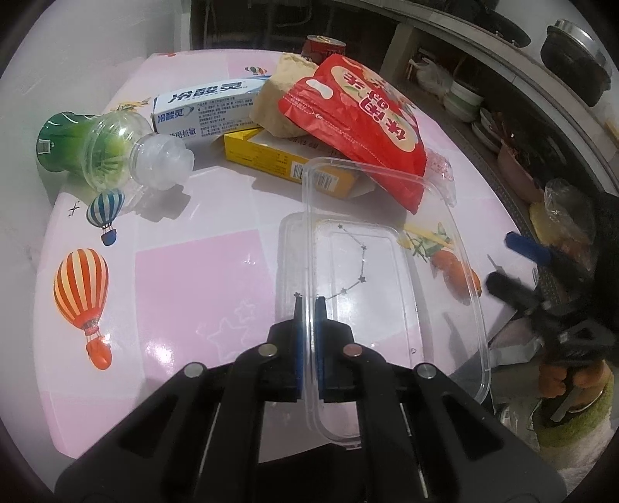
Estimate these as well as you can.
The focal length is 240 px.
1. Which object lies further away from the lens, the point at [259, 51] or the point at [318, 212]?
The point at [259, 51].
2. Say which is more distant from the camera: the point at [343, 340] or the point at [155, 314].
The point at [155, 314].
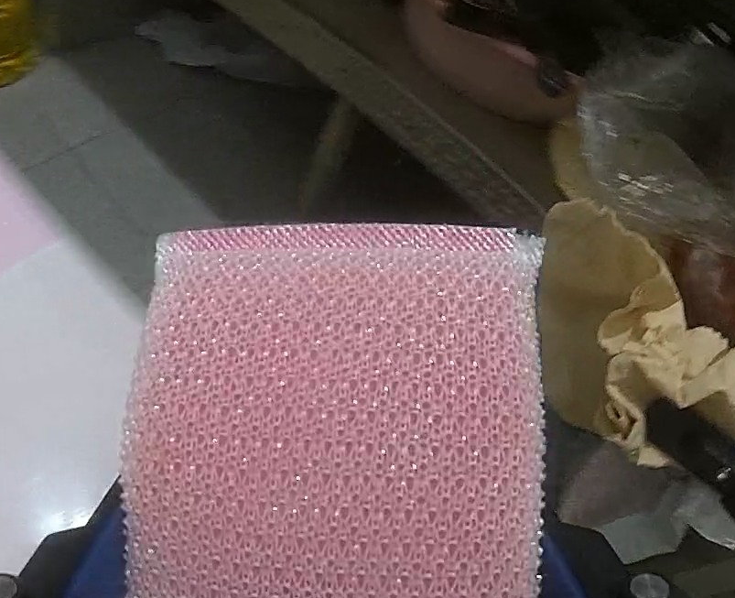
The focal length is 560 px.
3. Say which is more distant from the camera: the point at [467, 399] or the point at [185, 152].
The point at [185, 152].
